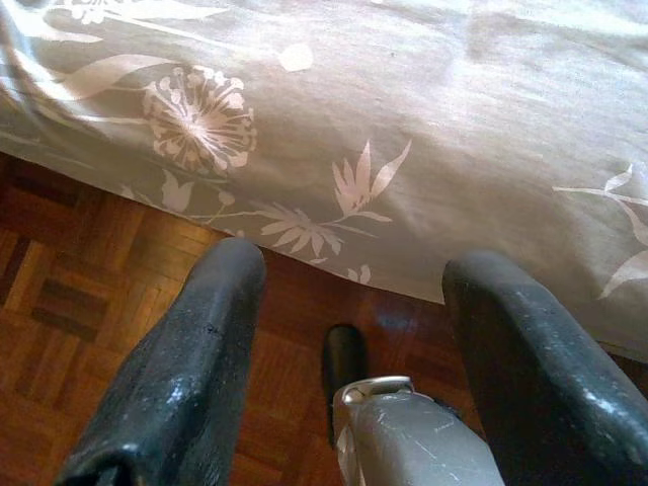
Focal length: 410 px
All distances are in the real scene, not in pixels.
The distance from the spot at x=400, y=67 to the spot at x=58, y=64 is 178 millimeters.
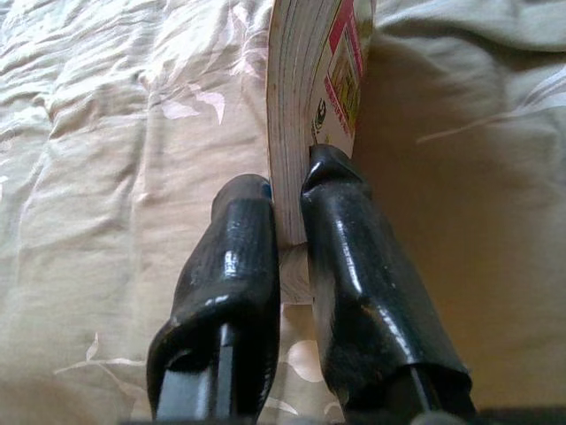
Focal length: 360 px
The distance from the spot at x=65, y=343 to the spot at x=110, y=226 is 72 millimeters.
